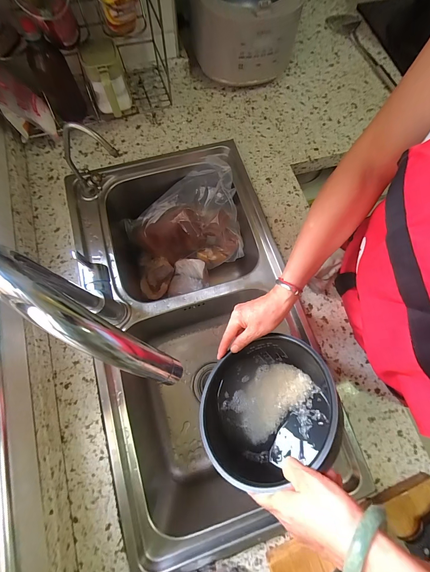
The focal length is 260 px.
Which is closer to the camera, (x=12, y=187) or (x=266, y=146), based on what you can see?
(x=12, y=187)

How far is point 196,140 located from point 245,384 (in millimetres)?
556

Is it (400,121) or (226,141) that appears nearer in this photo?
(400,121)

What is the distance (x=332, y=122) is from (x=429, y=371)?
654 millimetres

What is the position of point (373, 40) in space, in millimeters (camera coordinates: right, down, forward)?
(465, -723, 748)

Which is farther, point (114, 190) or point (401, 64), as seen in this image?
point (401, 64)

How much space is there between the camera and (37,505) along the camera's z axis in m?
0.373

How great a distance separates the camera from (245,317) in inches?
16.22

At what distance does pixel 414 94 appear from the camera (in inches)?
9.29

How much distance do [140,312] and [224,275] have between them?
31.3 cm

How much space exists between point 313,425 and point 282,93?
773mm

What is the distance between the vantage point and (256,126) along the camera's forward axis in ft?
2.104

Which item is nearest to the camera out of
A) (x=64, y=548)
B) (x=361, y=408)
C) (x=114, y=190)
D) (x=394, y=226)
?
(x=394, y=226)

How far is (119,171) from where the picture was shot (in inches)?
22.97

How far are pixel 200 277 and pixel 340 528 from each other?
51.5 centimetres

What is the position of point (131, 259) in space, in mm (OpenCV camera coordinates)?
(-226, -74, 708)

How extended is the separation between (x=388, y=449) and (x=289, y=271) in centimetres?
36.2

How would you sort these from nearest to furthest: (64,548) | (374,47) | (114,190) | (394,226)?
(394,226), (64,548), (114,190), (374,47)

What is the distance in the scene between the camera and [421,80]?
0.226 metres

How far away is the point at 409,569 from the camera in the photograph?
0.206 m

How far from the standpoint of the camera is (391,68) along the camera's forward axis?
0.722m

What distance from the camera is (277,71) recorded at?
650 millimetres

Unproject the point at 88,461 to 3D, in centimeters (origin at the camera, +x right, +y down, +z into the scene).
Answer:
(-20.7, 28.5, 43.4)
